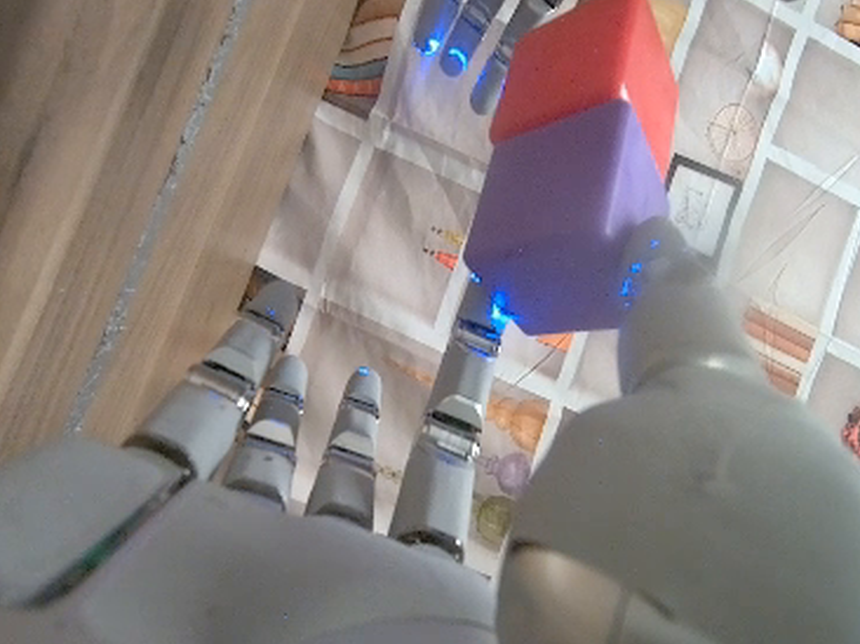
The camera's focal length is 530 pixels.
### Which way, right or left, should the robot turn its wrist to bring the purple block at (572,193) to the middle of the picture?
right

### If you pan a magnifier downward starting at the photo's top edge, which of the red block at (593,57) or the purple block at (572,193) does it pass over first?
the red block

